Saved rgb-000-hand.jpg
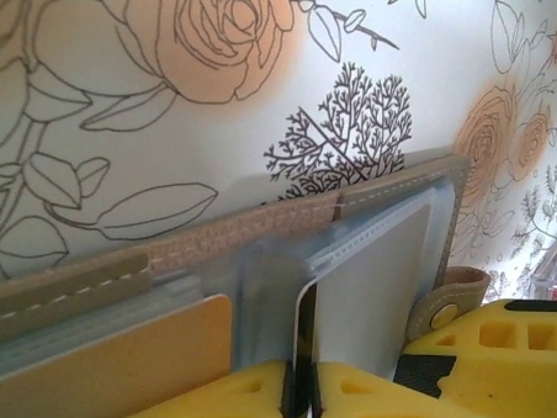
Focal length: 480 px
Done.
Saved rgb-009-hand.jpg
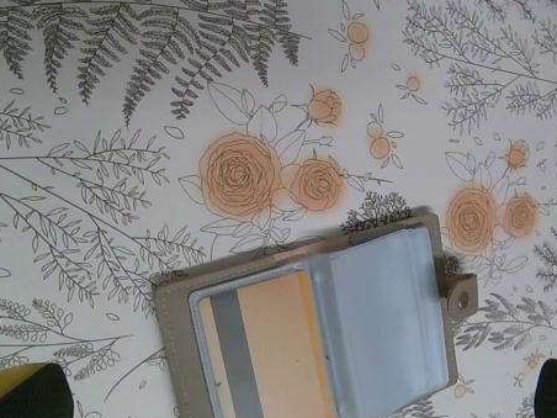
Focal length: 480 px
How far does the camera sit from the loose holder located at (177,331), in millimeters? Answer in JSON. {"answer_mm": 213}
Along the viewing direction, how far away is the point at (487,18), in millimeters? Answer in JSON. {"answer_mm": 284}
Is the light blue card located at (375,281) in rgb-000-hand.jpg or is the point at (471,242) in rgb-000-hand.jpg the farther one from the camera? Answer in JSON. {"answer": "point at (471,242) in rgb-000-hand.jpg"}
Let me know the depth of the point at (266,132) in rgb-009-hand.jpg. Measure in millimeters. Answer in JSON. {"answer_mm": 232}
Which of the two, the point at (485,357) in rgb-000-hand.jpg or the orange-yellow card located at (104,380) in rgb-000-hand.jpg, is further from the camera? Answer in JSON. {"answer": "point at (485,357) in rgb-000-hand.jpg"}
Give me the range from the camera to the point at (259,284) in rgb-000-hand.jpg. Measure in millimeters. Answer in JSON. {"answer_mm": 88}
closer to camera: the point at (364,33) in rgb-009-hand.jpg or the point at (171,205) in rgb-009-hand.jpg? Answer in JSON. {"answer": "point at (171,205) in rgb-009-hand.jpg"}
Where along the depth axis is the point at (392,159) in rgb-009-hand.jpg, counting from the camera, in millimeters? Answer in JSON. {"answer_mm": 261}
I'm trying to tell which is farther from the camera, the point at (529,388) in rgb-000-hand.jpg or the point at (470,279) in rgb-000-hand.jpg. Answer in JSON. {"answer": "point at (470,279) in rgb-000-hand.jpg"}
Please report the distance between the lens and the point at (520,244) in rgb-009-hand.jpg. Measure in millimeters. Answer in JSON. {"answer_mm": 302}
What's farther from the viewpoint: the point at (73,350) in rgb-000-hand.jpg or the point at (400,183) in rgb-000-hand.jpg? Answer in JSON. {"answer": "point at (400,183) in rgb-000-hand.jpg"}
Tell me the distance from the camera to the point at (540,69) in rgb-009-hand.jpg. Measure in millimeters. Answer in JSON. {"answer_mm": 303}
